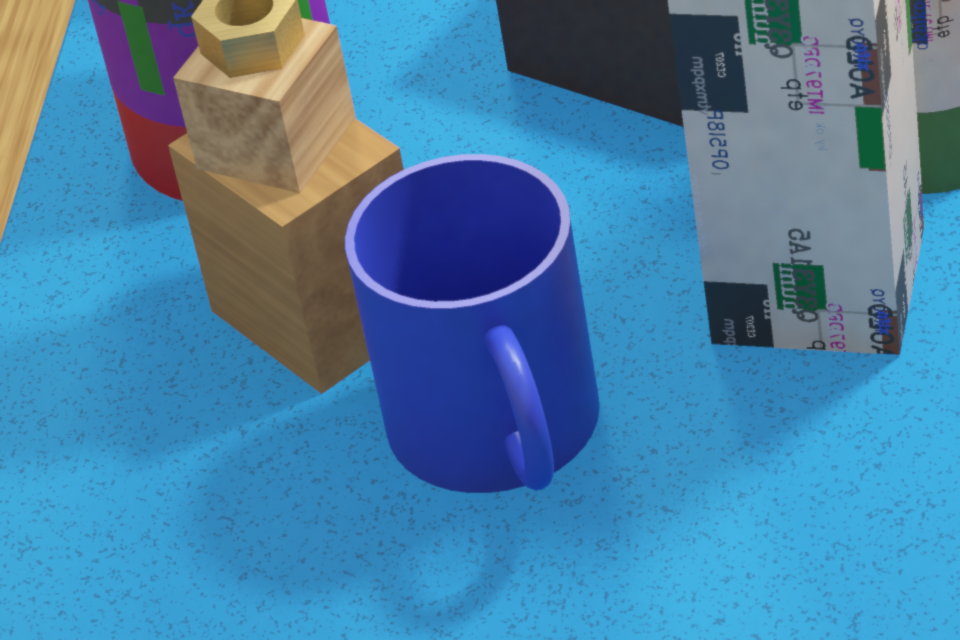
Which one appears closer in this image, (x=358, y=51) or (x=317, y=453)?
(x=317, y=453)

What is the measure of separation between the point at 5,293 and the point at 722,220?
0.291 m

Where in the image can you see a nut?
(248,34)

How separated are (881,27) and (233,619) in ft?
0.973

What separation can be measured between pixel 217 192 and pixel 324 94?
0.177 feet

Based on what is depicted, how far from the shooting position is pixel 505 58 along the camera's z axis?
1.389 metres

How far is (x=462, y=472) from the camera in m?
1.213

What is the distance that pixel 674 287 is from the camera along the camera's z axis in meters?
1.281

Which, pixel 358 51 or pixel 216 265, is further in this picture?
pixel 358 51

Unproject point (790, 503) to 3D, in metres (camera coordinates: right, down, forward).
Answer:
(0.106, 0.063, 1.195)

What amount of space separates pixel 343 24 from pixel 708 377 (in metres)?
0.263

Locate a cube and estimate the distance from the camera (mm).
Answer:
(269, 113), 1198 mm

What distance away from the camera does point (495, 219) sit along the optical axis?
4.026 feet

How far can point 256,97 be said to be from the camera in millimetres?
1195

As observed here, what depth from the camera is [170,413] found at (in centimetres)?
126.9

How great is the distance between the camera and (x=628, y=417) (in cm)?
123.6

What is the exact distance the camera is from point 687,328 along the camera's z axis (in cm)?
126.4

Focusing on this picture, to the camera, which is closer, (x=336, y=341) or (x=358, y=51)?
(x=336, y=341)

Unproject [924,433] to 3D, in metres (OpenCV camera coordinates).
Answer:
(0.154, 0.039, 1.210)
